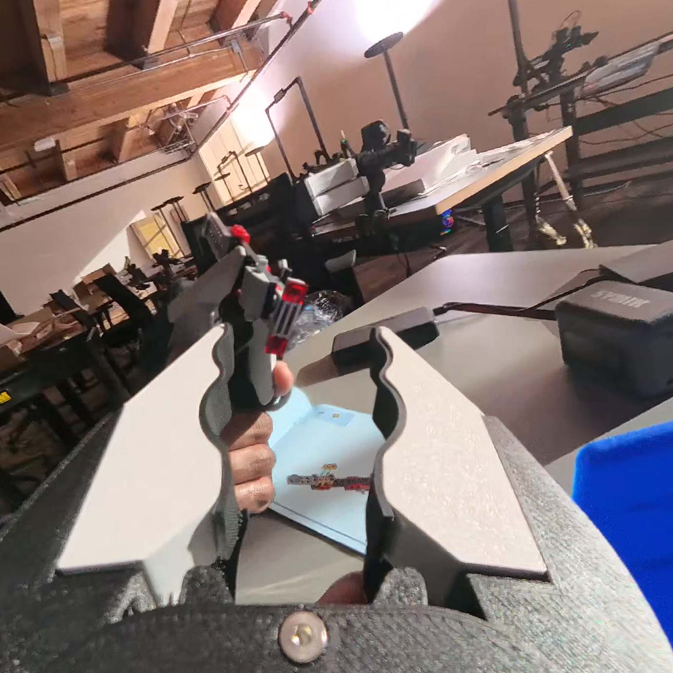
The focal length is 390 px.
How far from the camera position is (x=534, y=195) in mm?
2704

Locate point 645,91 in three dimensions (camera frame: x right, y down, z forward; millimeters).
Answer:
(1845, -1447, 2708)

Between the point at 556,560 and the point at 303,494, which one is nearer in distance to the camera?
the point at 556,560

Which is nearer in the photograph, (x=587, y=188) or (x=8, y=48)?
(x=587, y=188)

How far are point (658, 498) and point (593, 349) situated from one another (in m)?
0.184

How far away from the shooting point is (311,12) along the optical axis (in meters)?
4.832

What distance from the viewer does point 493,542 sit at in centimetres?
6.6

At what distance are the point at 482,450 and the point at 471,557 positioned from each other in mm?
26

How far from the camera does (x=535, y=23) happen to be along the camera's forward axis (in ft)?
10.928

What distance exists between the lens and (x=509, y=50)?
11.814ft

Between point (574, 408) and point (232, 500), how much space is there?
0.954 feet

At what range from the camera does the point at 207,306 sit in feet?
0.643

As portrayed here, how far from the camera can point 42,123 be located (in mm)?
4625

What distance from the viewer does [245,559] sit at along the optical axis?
0.867ft

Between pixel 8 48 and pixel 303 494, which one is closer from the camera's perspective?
pixel 303 494

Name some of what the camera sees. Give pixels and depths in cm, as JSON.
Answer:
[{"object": "light blue instruction sheet", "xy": [322, 456], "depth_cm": 33.9}, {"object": "black box", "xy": [627, 344], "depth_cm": 26.8}]

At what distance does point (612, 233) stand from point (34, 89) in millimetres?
5746

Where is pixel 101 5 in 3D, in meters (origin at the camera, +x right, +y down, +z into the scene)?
(-2.484, -3.392, 4.203)
